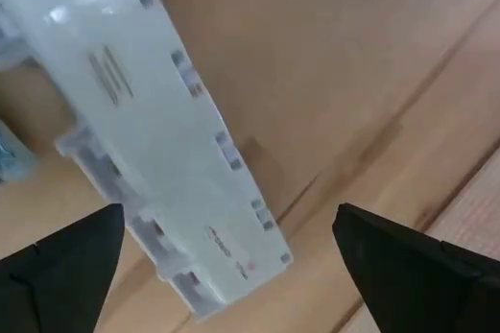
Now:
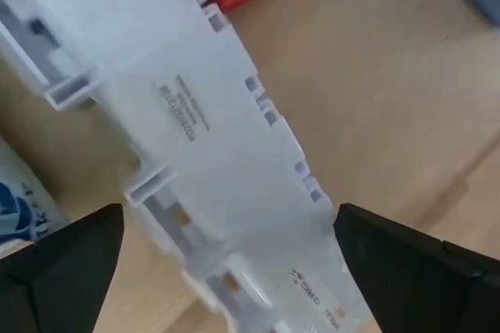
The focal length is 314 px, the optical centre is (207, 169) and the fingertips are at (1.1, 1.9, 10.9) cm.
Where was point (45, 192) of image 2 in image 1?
[12, 135]
